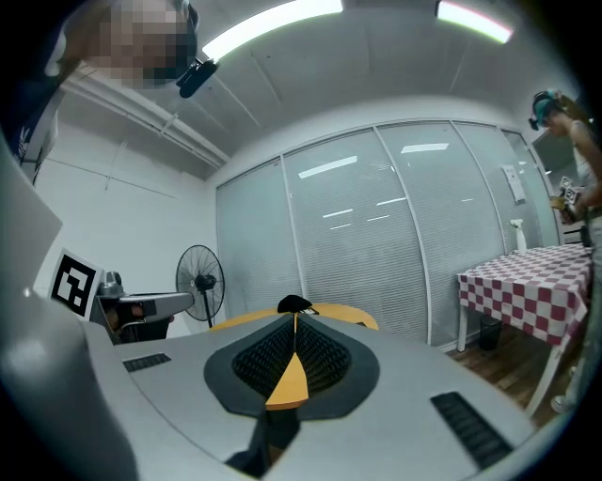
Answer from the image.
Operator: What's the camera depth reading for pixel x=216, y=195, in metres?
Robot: 1.8
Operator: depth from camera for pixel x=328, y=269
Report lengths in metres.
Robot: 1.2
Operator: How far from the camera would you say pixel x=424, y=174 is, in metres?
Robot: 1.0
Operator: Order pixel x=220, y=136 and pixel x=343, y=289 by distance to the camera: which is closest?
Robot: pixel x=343, y=289
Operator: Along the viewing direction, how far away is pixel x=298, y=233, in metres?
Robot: 1.4
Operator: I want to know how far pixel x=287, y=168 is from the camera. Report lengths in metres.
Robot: 1.5
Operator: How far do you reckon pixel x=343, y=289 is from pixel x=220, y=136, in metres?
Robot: 2.8
